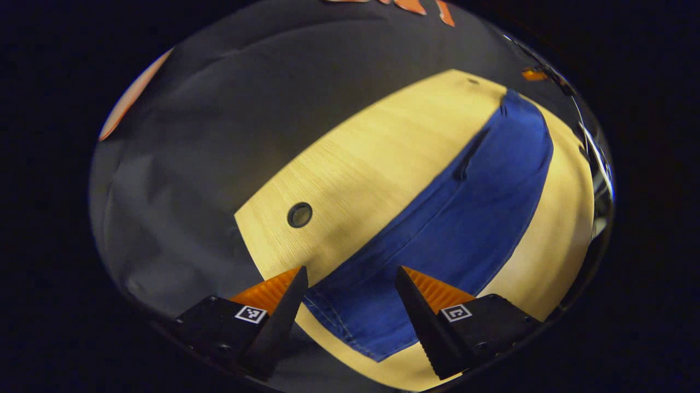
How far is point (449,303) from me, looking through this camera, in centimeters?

7.7 centimeters

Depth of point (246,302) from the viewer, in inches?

3.1 inches

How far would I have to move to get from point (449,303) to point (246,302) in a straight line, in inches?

5.0 inches

